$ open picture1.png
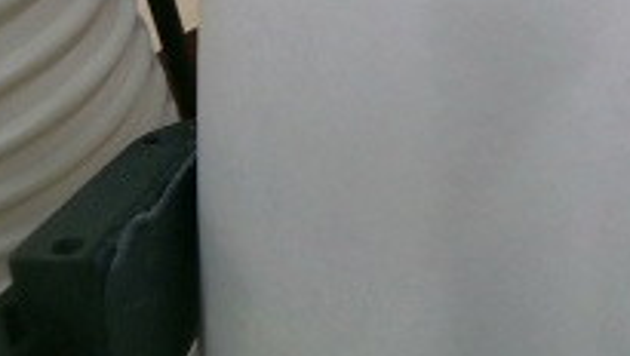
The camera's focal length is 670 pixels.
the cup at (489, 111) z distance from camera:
0.056 m
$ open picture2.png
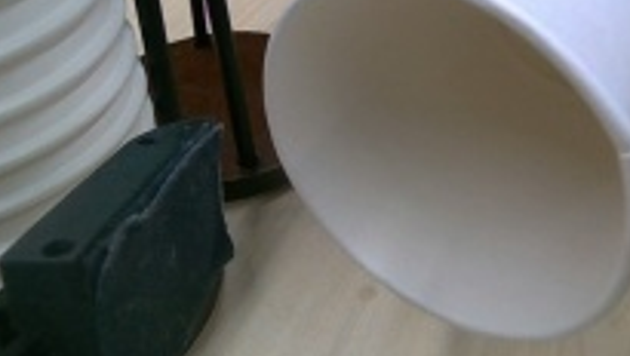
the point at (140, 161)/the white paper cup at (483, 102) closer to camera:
The point at (140, 161)
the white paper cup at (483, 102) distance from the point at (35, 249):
0.107 m
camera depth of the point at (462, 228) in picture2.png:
0.149 m
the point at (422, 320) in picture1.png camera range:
0.060 m
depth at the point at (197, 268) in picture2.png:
0.093 m
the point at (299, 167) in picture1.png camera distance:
0.063 m
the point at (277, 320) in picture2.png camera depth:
0.228 m
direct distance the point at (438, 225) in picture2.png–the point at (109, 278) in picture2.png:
0.096 m
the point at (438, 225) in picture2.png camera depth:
0.152 m
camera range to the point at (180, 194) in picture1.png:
0.081 m
